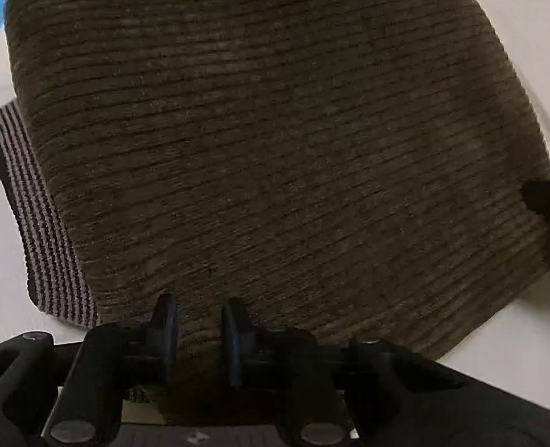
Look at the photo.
Distance of the grey striped waistband at x=41, y=236 from the lens?

13.6cm

How much is the distance from the spot at x=100, y=231 to the brown corduroy pants at x=269, y=122?

7.4cm

Less than 7.8cm between the lens and the brown corduroy pants at x=269, y=122? (yes/no)

no

Out of the spot at x=422, y=287 and the spot at x=87, y=417, which one is the farther away?

the spot at x=422, y=287

Depth reading at the spot at x=106, y=209?

13.4cm

hey which is further back, the spot at x=463, y=53 or the spot at x=31, y=103

the spot at x=463, y=53

The spot at x=486, y=288 and the spot at x=100, y=231: which is further from the camera?

the spot at x=486, y=288

